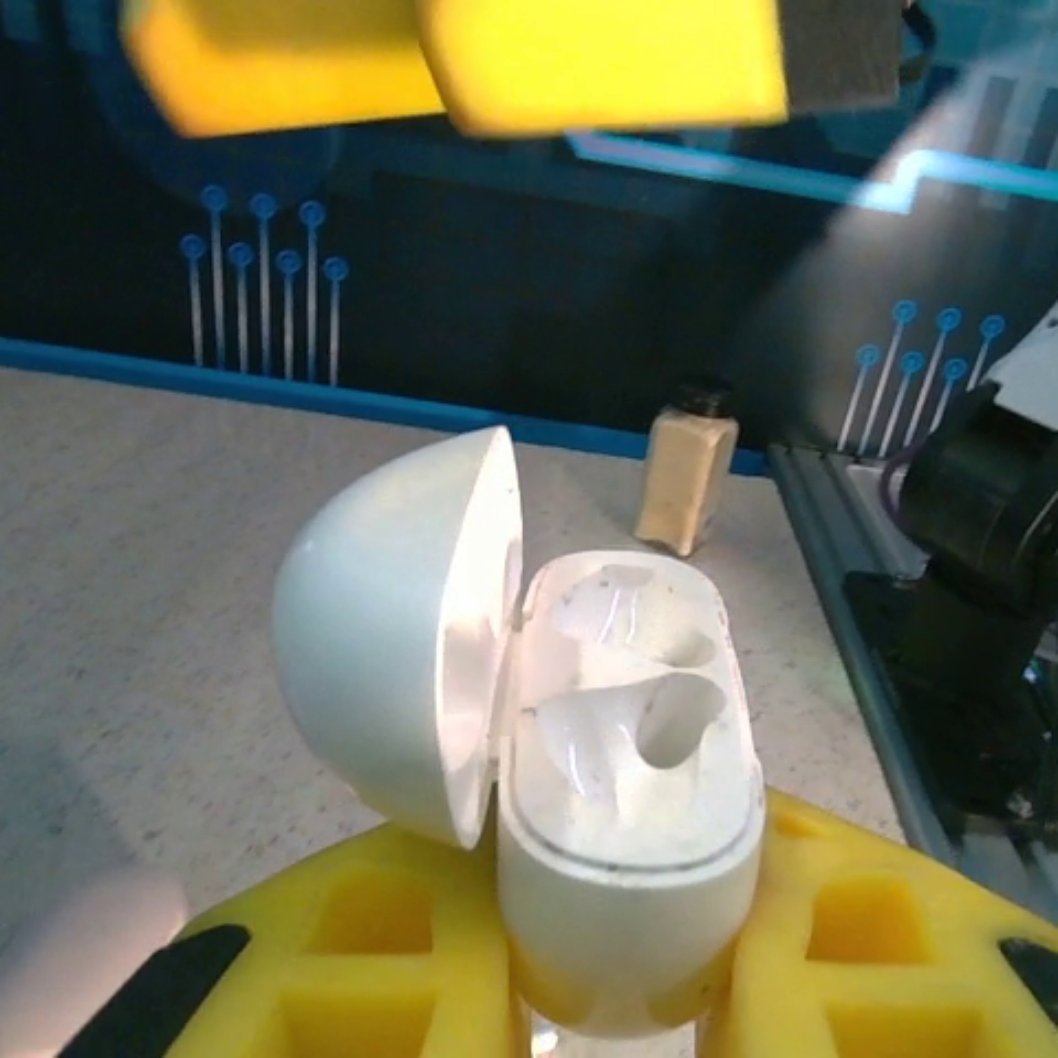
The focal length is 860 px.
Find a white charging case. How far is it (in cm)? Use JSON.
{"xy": [633, 816], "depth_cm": 5.9}
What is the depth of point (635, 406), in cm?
71.2
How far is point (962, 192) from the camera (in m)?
0.631
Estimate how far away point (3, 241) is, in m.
0.656
